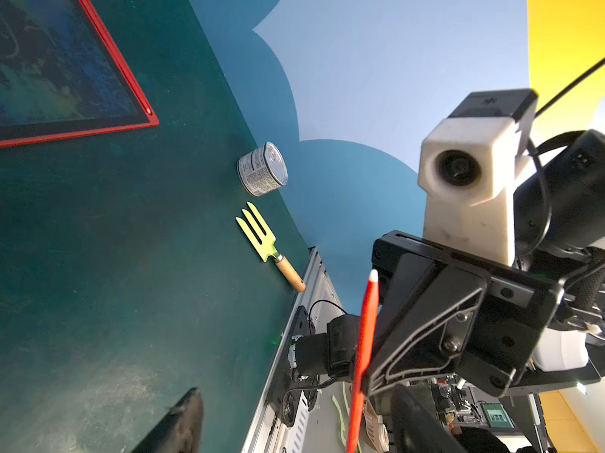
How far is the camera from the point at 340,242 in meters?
0.665

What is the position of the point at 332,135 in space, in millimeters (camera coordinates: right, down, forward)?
(64, -181, 563)

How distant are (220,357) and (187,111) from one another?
0.317 m

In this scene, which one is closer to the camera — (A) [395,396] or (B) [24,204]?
(A) [395,396]

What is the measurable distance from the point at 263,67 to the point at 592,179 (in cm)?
51.8

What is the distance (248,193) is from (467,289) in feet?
1.240

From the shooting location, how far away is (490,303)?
15.0 cm

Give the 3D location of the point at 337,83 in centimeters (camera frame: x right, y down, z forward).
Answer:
(6.9, -26.4, 52.5)

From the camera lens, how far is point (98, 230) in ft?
0.710

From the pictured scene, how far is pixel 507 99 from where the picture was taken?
132mm

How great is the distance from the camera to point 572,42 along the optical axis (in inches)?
16.07

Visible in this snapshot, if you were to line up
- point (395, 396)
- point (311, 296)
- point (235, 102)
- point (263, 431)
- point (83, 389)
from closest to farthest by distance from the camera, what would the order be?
point (395, 396) → point (83, 389) → point (263, 431) → point (235, 102) → point (311, 296)

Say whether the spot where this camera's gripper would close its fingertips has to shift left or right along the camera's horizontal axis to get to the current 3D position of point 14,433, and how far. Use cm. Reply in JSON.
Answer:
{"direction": "left", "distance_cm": 17.0}

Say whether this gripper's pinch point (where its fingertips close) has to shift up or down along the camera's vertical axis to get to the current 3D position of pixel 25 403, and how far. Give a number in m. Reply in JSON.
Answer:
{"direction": "down", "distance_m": 0.046}

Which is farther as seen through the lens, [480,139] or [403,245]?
[403,245]

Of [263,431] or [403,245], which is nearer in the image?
[403,245]

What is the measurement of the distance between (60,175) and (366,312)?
0.253m

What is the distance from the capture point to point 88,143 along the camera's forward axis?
23.2cm

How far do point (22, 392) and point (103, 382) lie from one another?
4.6 cm

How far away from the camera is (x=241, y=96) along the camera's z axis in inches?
21.36

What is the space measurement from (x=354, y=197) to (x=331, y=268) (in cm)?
20.3

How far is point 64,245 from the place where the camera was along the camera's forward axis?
7.53 inches

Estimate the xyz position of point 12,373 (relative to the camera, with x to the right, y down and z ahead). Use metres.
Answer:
(-0.179, 0.084, 0.147)

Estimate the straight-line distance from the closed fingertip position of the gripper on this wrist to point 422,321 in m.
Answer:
0.075

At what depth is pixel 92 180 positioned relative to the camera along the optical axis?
225 mm

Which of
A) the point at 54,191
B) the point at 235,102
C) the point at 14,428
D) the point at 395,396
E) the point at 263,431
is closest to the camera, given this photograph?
the point at 395,396

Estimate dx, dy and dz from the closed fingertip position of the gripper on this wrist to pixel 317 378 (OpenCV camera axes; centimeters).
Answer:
(2.9, 19.7, 34.6)
